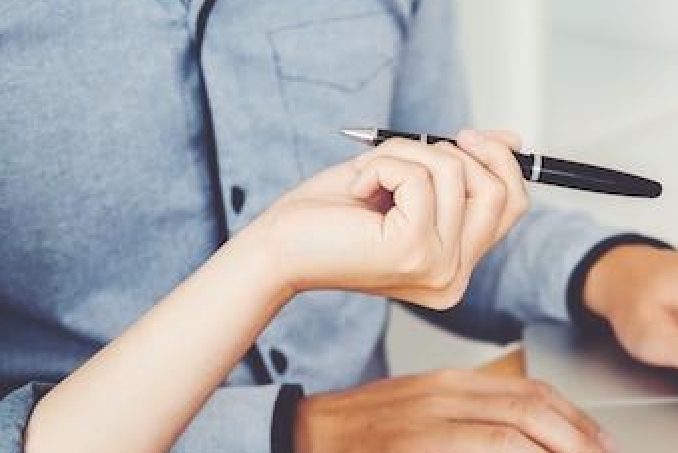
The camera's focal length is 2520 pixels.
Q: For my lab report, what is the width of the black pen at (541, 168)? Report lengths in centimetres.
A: Probably around 1.2 cm.
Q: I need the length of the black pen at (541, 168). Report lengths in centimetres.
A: My estimate is 15.3 cm.
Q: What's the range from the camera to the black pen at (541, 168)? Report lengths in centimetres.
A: It's 118.3 cm away.
